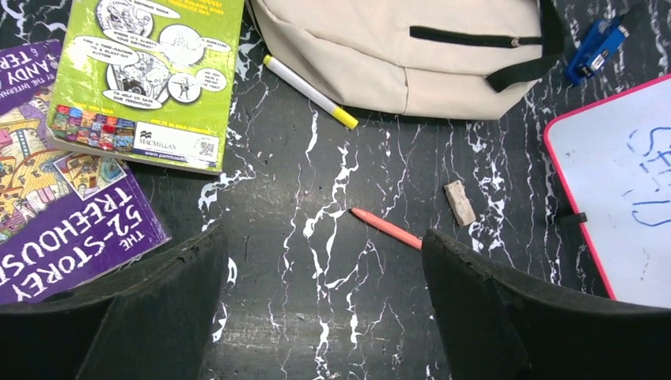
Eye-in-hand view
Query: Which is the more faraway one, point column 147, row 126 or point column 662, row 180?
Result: Point column 662, row 180
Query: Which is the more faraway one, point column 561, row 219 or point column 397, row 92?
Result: Point column 561, row 219
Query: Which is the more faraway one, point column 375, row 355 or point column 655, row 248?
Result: Point column 655, row 248
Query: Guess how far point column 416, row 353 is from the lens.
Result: ~38.3 centimeters
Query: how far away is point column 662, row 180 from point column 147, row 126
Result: ~58.6 centimeters
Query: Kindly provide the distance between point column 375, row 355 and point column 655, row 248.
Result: ~38.3 centimeters
